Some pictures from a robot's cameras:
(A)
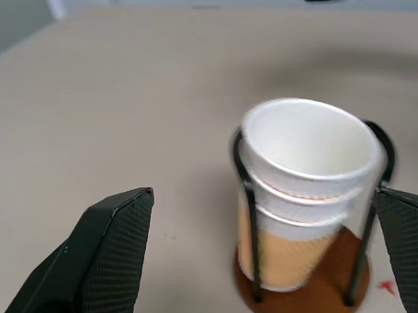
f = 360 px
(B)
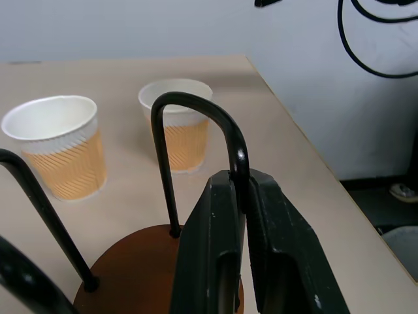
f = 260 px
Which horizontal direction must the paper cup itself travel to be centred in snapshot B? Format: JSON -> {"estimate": "right"}
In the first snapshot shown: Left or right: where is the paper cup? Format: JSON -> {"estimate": "right"}
